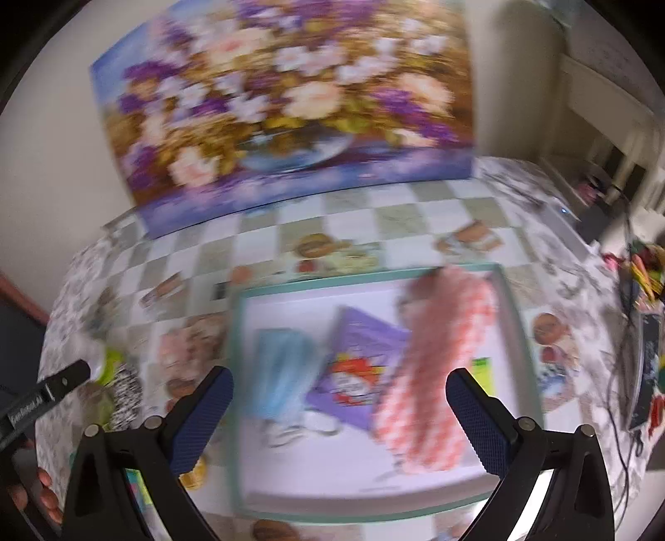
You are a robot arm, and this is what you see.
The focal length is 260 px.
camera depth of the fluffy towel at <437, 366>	19.3 cm
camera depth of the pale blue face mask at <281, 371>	22.0 cm
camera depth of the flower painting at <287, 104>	26.5 cm
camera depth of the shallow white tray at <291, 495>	18.1 cm
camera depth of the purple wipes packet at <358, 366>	21.3 cm
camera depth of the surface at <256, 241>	33.4 cm
